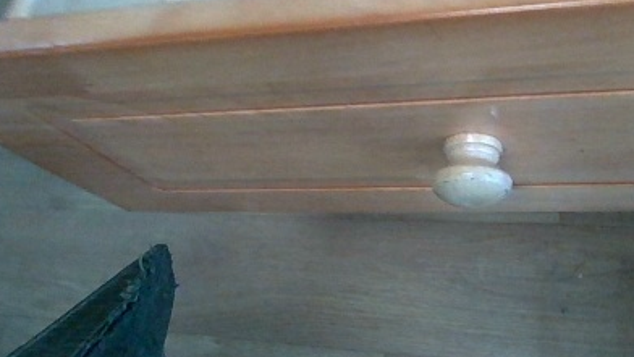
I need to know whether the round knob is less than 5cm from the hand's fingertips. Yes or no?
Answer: no
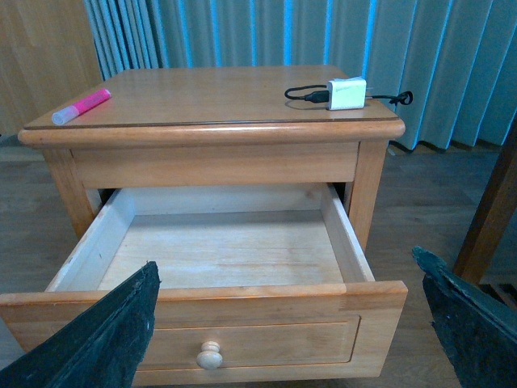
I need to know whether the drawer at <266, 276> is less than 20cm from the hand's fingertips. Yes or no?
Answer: no
